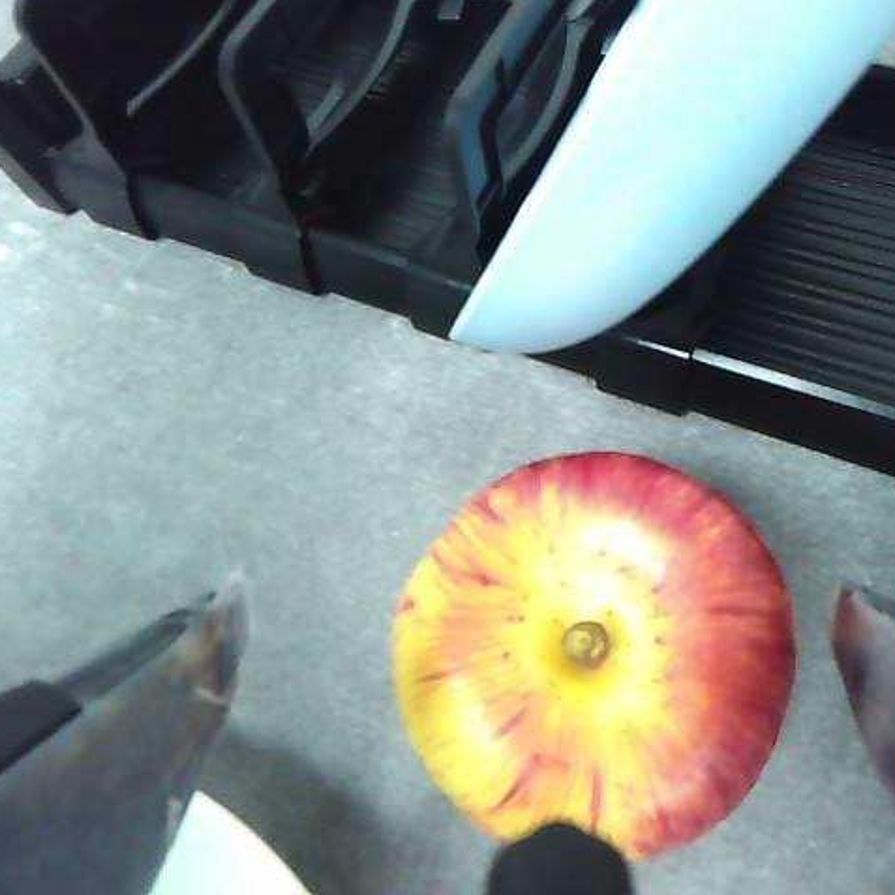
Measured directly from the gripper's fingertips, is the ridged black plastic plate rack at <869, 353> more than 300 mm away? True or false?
false

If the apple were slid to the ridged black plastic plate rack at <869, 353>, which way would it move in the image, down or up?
up

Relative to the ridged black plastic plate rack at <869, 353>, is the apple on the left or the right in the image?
left

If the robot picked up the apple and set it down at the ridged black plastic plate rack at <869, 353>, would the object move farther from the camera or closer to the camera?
farther

